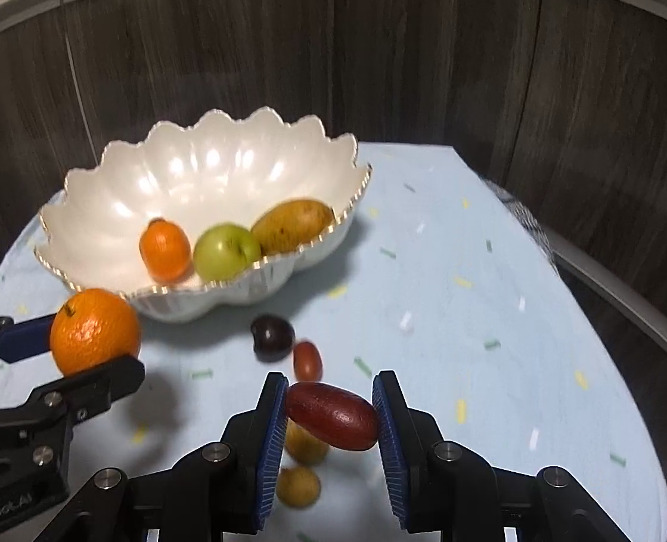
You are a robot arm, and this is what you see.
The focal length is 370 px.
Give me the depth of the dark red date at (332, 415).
10.1 centimetres
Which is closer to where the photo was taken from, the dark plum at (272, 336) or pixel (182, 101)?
The dark plum at (272, 336)
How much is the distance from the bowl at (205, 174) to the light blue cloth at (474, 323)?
30.1 centimetres
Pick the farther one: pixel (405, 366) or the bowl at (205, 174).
The bowl at (205, 174)
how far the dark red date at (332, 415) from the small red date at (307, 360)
11.0 centimetres
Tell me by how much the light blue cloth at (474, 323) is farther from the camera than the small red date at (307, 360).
3.2 centimetres
